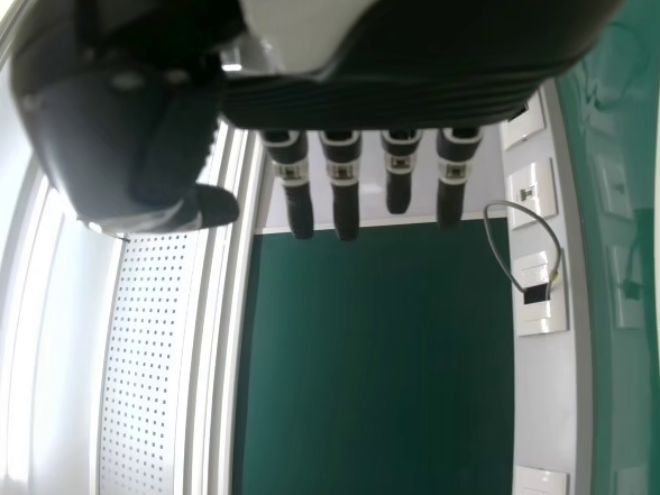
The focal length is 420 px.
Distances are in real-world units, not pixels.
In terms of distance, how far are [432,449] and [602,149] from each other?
38.4 cm

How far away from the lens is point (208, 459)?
1.799ft

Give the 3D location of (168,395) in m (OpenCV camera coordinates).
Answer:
(-0.250, 0.228, 0.605)

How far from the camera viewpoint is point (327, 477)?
0.498m

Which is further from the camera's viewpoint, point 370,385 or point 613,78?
point 370,385

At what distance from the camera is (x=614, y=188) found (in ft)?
1.068

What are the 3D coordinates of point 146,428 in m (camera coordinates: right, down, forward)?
(-0.297, 0.288, 0.609)

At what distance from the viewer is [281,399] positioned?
0.547 m

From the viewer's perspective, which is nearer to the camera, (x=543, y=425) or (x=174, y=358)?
(x=543, y=425)

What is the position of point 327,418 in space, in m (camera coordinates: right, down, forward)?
(-0.006, 0.220, 0.518)

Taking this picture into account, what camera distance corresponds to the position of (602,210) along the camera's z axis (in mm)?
343

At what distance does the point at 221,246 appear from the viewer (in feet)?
2.038

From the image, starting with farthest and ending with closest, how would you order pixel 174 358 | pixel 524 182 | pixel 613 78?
pixel 174 358, pixel 524 182, pixel 613 78

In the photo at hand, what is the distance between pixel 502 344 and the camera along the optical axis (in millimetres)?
462

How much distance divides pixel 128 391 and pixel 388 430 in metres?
0.433

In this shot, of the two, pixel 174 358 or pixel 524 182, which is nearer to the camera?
pixel 524 182

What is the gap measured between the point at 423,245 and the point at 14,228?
59.8cm

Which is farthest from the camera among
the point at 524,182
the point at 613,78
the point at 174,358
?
the point at 174,358

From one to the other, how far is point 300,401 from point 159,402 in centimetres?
24.1

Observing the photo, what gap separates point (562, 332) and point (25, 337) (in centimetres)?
70.1

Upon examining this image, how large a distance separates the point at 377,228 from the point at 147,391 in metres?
0.444

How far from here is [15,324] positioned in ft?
1.667

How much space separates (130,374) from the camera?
64.3 centimetres
